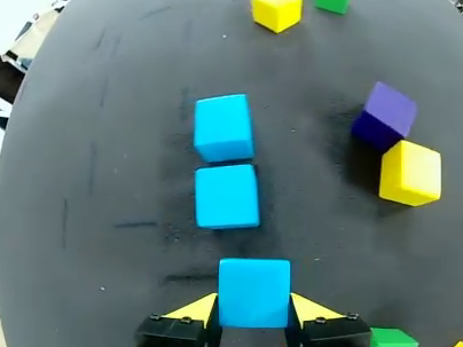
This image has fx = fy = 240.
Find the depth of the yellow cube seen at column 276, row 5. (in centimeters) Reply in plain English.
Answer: Maybe 14.0 centimetres.
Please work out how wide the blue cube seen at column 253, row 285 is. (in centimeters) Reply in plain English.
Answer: Looks like 2.9 centimetres.
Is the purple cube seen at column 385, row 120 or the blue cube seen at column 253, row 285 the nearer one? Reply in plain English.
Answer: The blue cube, by the look of it.
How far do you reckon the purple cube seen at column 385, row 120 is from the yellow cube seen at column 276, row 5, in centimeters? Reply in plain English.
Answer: Around 12.4 centimetres, point to point.
